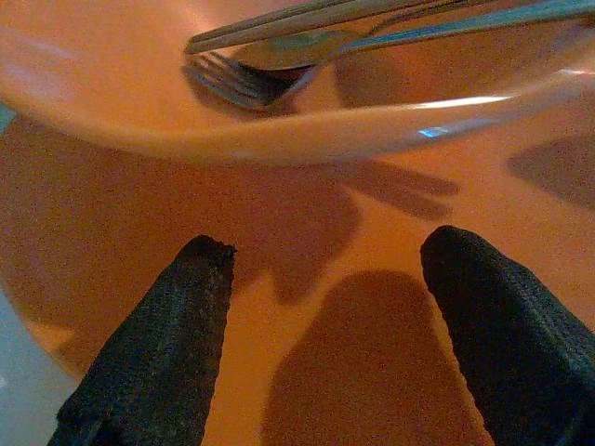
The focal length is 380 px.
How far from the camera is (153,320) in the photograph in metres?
0.066

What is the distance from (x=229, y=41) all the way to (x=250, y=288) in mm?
80

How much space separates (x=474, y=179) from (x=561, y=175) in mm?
31

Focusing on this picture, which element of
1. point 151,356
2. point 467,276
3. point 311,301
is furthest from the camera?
point 311,301

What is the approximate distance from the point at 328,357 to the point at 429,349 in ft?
0.087

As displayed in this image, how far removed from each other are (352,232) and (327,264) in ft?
0.045

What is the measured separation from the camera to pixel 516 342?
0.066 m

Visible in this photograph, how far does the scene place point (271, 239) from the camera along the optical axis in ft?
0.386

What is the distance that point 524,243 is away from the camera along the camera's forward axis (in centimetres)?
11.7

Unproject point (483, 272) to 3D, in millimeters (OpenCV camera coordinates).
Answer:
(39, 10, 79)

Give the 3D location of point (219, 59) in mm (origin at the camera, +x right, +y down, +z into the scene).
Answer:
(-28, -58, 132)

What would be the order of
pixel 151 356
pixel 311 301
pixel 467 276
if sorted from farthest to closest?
pixel 311 301
pixel 467 276
pixel 151 356

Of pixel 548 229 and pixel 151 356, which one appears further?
pixel 548 229

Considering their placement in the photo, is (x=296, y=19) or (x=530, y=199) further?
(x=530, y=199)

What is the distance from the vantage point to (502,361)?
0.069 meters

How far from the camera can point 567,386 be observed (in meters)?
0.056

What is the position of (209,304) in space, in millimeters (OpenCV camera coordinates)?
(-19, 17, 79)

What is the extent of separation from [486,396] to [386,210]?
0.064 metres

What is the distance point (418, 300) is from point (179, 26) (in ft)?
0.416

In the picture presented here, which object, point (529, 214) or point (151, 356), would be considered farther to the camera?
point (529, 214)

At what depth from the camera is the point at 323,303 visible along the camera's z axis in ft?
0.351

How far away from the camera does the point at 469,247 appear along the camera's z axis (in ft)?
0.282

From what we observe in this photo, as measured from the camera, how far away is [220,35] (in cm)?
12.5
